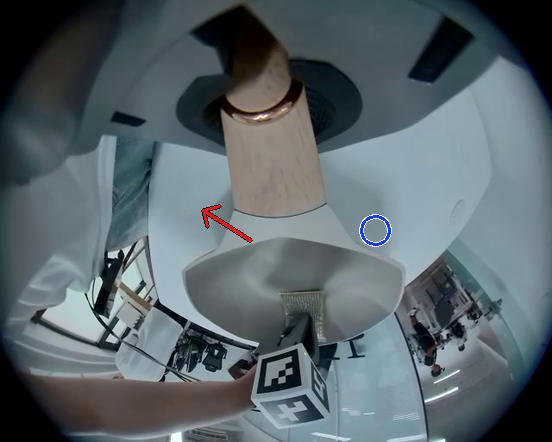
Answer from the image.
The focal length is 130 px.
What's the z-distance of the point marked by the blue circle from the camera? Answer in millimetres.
174
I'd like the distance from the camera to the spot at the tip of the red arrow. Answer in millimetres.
197
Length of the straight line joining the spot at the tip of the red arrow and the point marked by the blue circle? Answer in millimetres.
276
